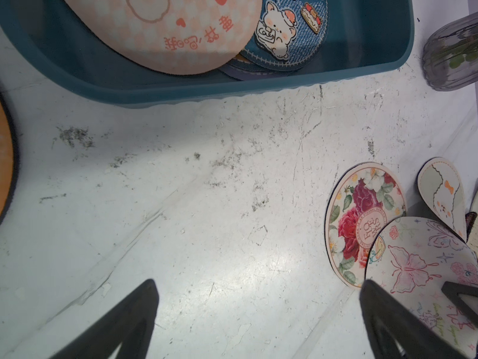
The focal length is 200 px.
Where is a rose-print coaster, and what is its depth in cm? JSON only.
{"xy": [367, 202], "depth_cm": 30.5}
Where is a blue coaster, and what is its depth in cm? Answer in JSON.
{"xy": [289, 36], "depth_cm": 23.4}
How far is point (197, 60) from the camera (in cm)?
19.4
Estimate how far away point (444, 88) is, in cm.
35.6
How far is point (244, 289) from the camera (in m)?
0.228
